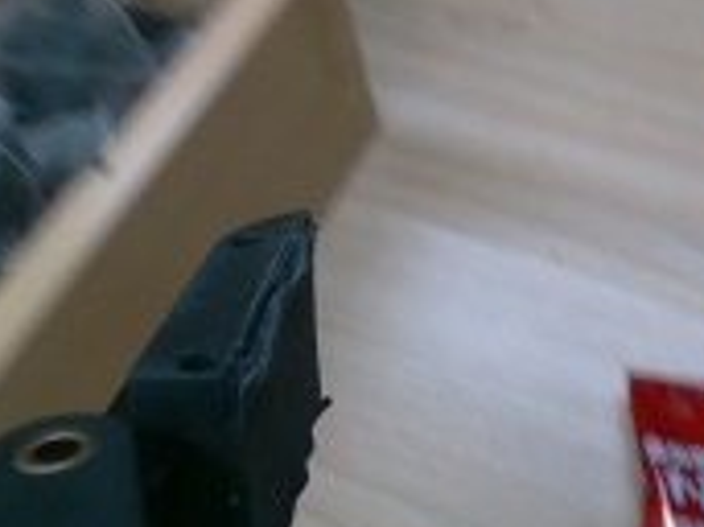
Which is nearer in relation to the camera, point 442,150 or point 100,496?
point 100,496

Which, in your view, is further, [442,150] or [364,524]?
[442,150]

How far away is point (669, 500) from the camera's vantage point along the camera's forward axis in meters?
0.192

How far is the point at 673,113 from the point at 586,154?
31 millimetres

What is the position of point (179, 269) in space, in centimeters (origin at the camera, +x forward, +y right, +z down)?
(21.1, -3.9, 0.1)

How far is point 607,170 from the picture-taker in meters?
0.254

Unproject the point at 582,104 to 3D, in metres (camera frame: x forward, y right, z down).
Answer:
(0.268, 0.072, -0.049)

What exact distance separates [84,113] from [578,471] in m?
0.146

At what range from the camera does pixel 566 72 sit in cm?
27.7

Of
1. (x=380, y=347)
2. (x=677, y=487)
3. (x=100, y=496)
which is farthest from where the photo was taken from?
(x=380, y=347)

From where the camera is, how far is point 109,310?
0.637ft

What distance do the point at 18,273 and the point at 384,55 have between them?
15.6 cm

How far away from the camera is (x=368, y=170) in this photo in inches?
10.68

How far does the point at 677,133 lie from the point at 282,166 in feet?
0.383

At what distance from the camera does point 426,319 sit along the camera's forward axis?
24.1 centimetres

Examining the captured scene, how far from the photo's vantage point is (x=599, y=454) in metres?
0.212

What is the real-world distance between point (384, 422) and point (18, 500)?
16.7cm

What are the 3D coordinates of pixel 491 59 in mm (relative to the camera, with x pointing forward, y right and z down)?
(286, 46, -66)

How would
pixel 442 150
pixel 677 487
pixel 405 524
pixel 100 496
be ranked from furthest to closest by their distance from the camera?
pixel 442 150 → pixel 405 524 → pixel 677 487 → pixel 100 496

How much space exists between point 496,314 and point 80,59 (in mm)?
122

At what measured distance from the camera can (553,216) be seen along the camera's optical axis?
250mm

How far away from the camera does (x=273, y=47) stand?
0.214 meters

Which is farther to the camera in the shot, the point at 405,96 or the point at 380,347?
the point at 405,96
